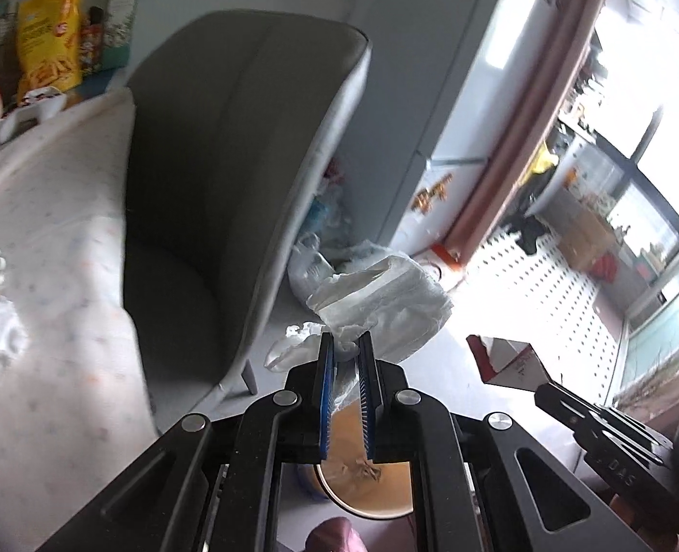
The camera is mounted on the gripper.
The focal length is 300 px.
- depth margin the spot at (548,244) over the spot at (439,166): 44.6 inches
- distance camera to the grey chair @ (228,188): 14.1 inches
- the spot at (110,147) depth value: 9.7 inches
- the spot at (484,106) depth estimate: 28.0 inches
